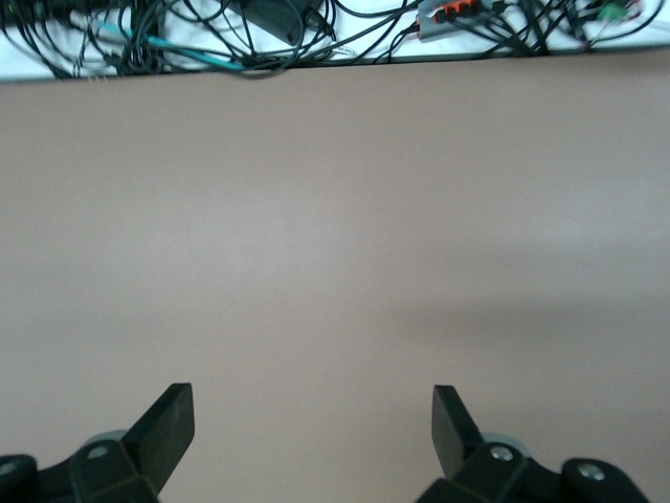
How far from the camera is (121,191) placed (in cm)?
58.1

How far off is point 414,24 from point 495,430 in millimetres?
546

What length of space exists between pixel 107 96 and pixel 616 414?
82.0 centimetres

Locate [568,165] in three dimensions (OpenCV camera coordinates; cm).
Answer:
(29.9, -11.8, 52.1)

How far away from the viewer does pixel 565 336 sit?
0.524m

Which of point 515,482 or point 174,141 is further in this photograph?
point 174,141

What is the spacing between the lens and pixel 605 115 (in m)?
0.516

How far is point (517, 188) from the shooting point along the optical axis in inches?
20.78

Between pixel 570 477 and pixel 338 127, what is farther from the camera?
pixel 338 127

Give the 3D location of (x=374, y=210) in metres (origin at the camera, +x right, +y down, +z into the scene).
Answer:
(0.048, -0.062, 0.546)

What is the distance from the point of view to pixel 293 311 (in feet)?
1.831

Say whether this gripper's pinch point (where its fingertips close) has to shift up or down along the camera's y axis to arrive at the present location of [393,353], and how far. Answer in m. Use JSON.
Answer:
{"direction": "down", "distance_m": 0.069}

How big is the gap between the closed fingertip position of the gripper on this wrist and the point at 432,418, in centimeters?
4.8

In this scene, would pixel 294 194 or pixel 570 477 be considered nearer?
pixel 570 477

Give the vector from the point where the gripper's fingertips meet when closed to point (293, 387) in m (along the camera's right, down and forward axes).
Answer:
(-0.051, 0.119, 0.395)

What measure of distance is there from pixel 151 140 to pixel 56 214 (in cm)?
18.1

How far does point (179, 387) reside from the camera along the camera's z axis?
0.474 ft

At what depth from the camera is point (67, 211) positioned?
0.589 metres

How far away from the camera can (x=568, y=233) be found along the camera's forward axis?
522 mm

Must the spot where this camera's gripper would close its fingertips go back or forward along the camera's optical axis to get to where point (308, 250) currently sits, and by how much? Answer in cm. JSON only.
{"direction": "forward", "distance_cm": 39.1}

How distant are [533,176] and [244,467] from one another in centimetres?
55.9

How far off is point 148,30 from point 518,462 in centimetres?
65.6

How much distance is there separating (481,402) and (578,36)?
19.23 inches

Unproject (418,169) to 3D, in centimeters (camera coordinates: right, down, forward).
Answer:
(10.6, -11.5, 54.0)

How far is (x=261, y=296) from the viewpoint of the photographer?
562mm
